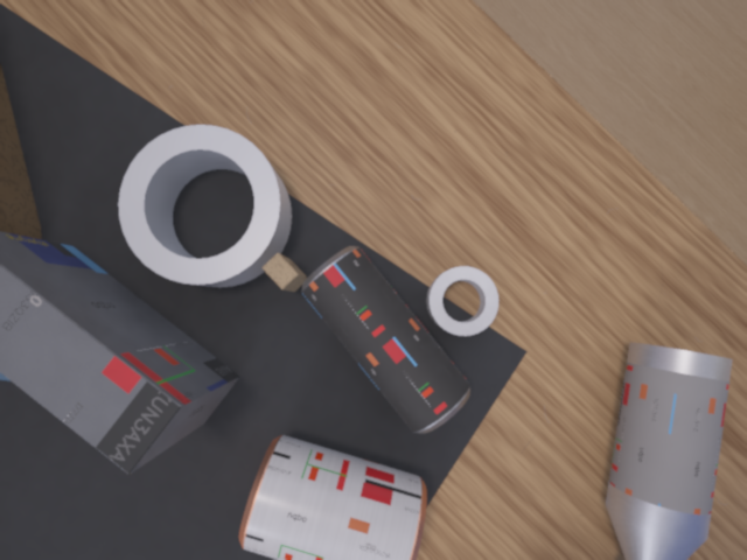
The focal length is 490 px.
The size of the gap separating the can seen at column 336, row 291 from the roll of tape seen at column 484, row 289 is 1.1 cm.
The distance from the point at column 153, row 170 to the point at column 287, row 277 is 11.9 cm.
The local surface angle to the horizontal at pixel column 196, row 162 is 90 deg.
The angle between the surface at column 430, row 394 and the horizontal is 0 deg.
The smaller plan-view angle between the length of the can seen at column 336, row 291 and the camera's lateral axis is 51 deg.
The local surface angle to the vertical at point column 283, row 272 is 90 deg.
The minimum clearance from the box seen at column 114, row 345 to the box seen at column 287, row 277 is 7.7 cm.
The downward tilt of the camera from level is 87 deg.
